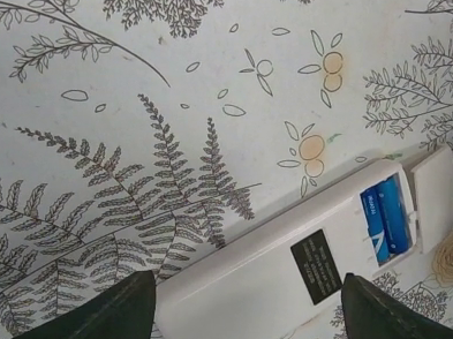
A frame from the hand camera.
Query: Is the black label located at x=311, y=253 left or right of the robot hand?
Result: For the black label located at x=311, y=253, it's right.
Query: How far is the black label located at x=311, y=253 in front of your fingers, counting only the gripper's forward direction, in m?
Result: Around 0.039 m forward.
